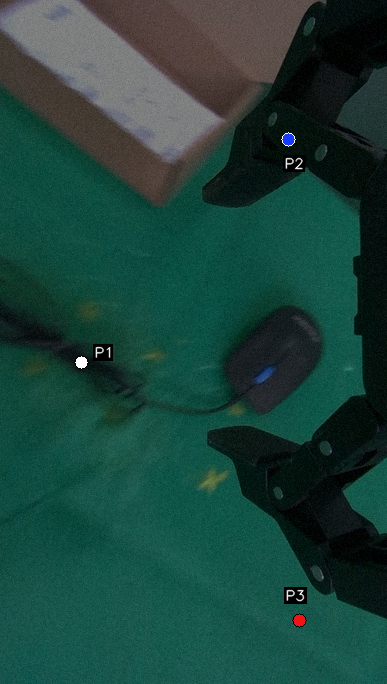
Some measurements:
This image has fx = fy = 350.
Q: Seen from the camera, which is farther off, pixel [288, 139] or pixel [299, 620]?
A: Pixel [299, 620]
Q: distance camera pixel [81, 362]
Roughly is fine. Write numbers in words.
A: Twenty-four centimetres
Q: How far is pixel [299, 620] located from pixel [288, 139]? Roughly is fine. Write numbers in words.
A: Twenty-nine centimetres
